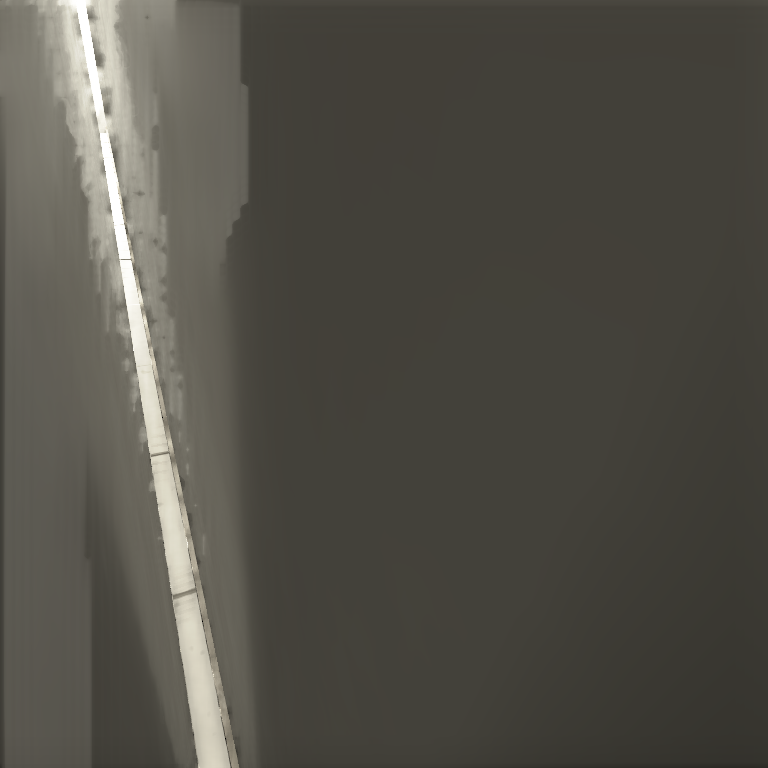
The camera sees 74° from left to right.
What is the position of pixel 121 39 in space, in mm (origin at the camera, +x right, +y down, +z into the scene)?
(-373, -489, 724)

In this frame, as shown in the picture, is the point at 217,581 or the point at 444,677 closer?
the point at 444,677

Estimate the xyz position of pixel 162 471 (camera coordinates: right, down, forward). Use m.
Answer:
(-0.794, 0.314, 1.827)

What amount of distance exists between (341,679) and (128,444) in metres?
0.589

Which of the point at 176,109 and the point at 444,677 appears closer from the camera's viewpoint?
the point at 444,677

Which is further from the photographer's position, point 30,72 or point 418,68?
point 30,72

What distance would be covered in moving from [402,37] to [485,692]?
0.360 feet

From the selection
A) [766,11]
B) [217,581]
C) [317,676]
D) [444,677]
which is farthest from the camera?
[217,581]

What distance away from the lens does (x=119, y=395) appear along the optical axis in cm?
66.5

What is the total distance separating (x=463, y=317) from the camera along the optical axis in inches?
3.03

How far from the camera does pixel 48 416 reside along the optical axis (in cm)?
19.3

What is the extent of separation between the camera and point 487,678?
8.8 centimetres

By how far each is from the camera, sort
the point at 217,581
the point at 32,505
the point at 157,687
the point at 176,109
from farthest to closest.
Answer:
1. the point at 217,581
2. the point at 157,687
3. the point at 176,109
4. the point at 32,505

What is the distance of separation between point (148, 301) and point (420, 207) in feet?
5.797

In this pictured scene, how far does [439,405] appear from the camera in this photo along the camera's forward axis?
0.288ft

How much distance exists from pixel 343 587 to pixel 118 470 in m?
0.369

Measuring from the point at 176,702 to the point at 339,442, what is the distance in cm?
78.0

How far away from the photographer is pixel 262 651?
1.235ft

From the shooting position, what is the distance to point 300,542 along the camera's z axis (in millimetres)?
203

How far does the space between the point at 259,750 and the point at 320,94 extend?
63.8 centimetres

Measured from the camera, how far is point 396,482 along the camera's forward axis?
109 millimetres

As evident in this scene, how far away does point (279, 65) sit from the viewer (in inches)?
5.28

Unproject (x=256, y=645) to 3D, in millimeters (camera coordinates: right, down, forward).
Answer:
(-102, 209, 407)
